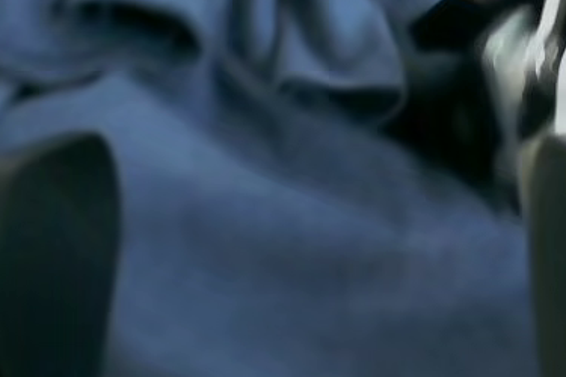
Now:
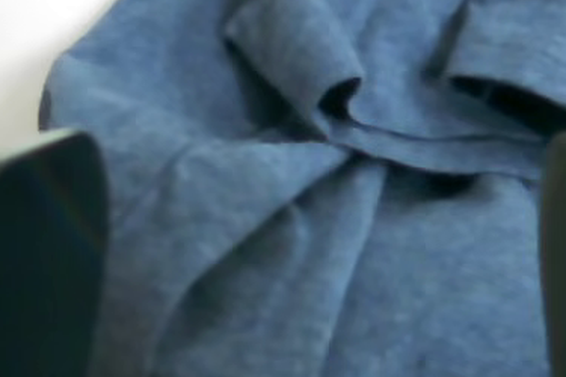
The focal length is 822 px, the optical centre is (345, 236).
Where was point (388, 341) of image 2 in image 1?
out of view
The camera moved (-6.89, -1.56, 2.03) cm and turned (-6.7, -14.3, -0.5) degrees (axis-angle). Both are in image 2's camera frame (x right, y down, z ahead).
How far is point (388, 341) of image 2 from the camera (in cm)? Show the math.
Same point in image 1: out of view, so can't triangulate
Estimated depth ≈ 17.4 cm
